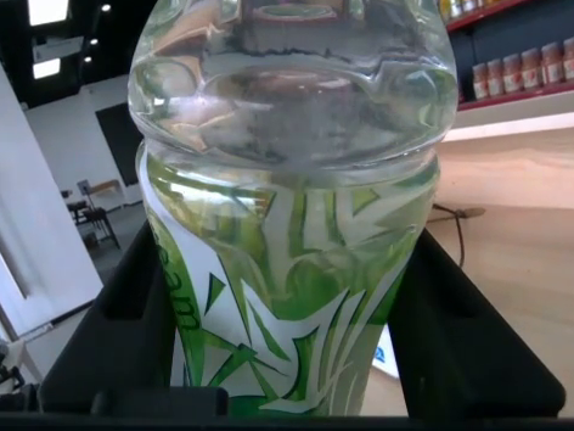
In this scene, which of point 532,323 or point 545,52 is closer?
point 532,323

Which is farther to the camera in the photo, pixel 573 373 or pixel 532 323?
pixel 532 323

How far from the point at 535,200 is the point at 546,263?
207mm

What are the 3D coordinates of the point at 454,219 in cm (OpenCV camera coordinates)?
(31.5, 0.8, 80.1)

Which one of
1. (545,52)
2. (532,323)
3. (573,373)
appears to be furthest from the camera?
(545,52)

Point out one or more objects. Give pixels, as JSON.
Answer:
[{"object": "green-label bottle", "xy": [287, 240]}]

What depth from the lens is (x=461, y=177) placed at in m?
0.853

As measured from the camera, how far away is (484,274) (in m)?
0.592

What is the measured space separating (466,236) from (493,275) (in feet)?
0.480

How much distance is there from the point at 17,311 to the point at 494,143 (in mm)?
3533

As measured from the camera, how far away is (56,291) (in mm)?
3180

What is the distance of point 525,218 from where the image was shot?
28.04 inches

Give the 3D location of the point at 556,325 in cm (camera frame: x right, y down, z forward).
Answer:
(28.5, 11.7, 45.7)

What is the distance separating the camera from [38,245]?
3.068m

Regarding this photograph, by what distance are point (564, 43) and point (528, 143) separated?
4.249ft

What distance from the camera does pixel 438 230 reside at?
2.516 feet

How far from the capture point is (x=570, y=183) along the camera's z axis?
0.680 metres

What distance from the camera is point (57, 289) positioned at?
318.3 centimetres
